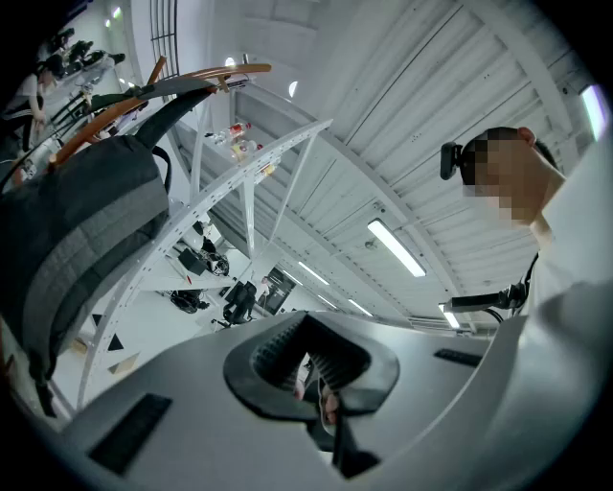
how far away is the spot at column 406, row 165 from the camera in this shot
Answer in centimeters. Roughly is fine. 128 cm
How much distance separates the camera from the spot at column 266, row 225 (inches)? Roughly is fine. 76 in
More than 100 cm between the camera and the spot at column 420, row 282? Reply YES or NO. YES
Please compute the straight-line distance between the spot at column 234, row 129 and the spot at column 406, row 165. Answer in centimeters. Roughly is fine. 166 cm
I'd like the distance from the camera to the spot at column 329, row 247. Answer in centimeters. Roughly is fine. 343 cm
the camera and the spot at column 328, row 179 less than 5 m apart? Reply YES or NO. YES
